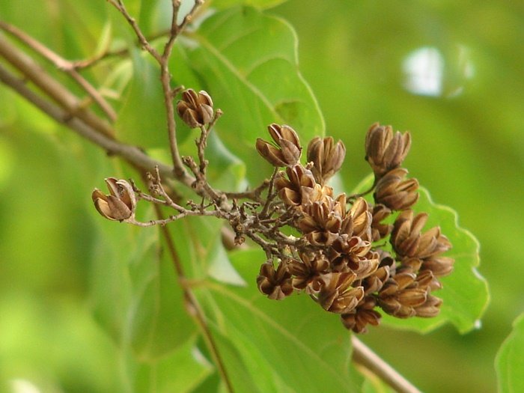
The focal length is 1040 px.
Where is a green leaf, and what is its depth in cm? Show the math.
Pixel: (254, 79)
Opposite edges: (225, 10), (269, 174)
Span in pixels = sqrt((269 - 225)^2 + (174 - 10)^2) = 170 px
Physical span: about 5.2 cm
Depth = focal length * physical span / span in pixels = 1040 * 5.2 / 170 = 31.8 cm
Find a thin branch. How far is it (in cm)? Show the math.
Pixel: (195, 305)
Opposite edges: (155, 205), (231, 392)
Span in pixels = sqrt((231 - 155)^2 + (392 - 205)^2) = 202 px
Physical span: about 6.6 cm
Depth = focal length * physical span / span in pixels = 1040 * 6.6 / 202 = 34.0 cm
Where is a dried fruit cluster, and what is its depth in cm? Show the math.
Pixel: (353, 233)
Opposite edges: (277, 125), (410, 315)
Span in pixels = sqrt((410 - 277)^2 + (315 - 125)^2) = 232 px
Physical span: about 5.7 cm
Depth = focal length * physical span / span in pixels = 1040 * 5.7 / 232 = 25.6 cm
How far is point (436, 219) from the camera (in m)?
0.31
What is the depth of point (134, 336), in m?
0.35
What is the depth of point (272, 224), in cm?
25.0
